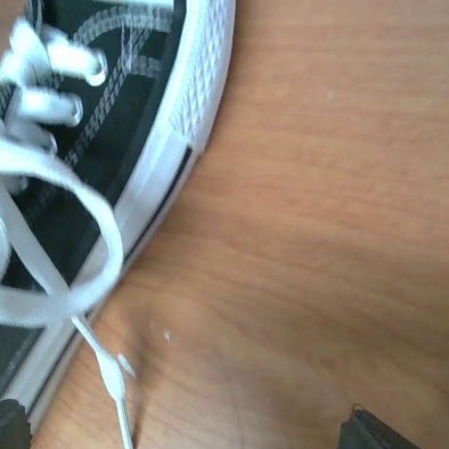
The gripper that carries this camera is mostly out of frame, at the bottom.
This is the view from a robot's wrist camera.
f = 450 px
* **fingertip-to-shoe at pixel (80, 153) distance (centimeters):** 9.9
